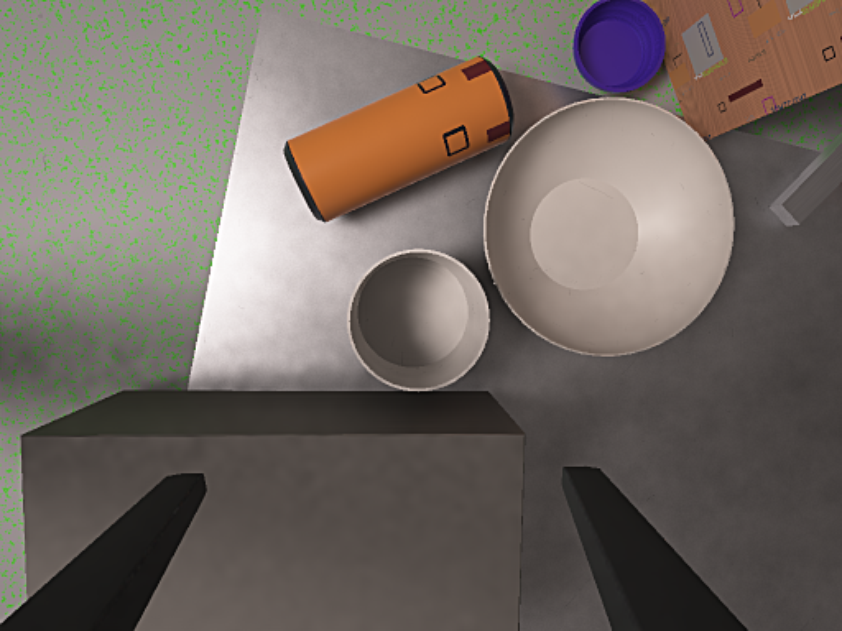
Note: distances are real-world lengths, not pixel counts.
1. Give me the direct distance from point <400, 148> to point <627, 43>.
Around 18.0 cm
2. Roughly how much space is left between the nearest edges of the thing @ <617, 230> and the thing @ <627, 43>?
Around 2.2 cm
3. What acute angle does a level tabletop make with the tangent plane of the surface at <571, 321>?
Around 40 degrees
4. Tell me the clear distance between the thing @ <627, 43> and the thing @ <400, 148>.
Around 5.9 cm
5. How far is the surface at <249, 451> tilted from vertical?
Around 90 degrees
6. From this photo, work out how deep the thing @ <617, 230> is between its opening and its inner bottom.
Around 4.3 cm
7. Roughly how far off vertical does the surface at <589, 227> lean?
Around 90 degrees
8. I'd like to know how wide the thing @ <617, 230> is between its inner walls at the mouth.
Around 15.3 cm
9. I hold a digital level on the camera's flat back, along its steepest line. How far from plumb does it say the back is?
Around 84 degrees
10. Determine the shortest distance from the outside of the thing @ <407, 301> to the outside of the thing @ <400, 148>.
Around 3.6 cm
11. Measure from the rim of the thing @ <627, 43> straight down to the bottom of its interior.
Around 1.4 cm
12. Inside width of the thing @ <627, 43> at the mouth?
Around 5.5 cm
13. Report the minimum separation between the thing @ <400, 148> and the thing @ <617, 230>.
Around 0.8 cm
